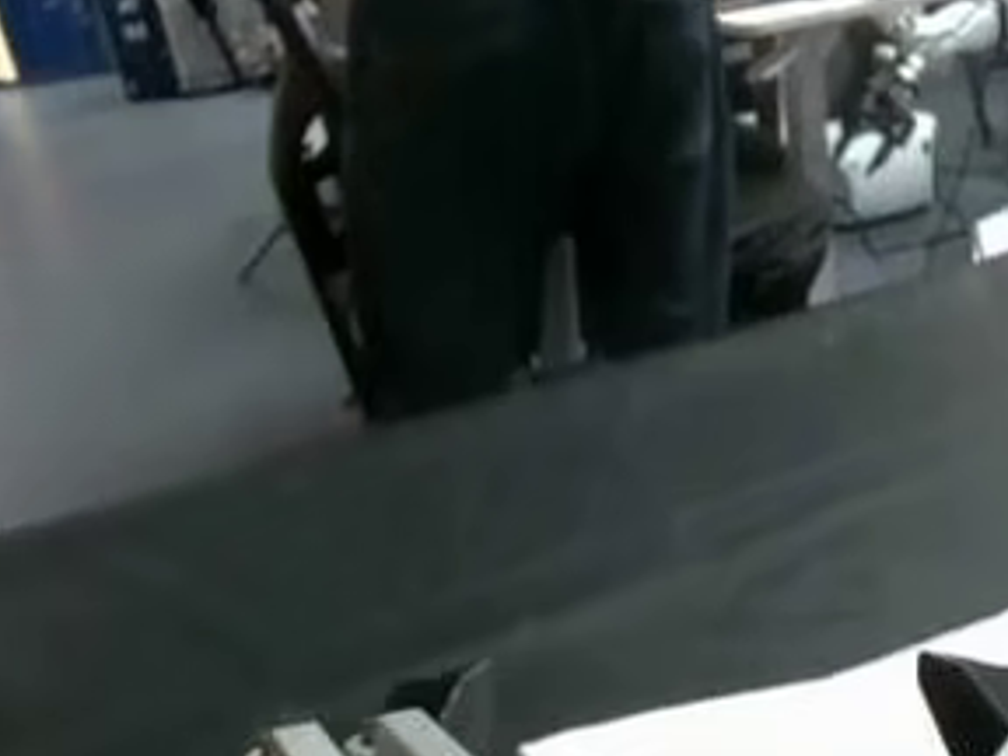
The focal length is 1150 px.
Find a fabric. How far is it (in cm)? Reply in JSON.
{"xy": [537, 85], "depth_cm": 107.0}
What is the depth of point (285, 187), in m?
1.620
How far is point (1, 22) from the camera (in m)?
5.948
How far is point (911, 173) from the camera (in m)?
2.935
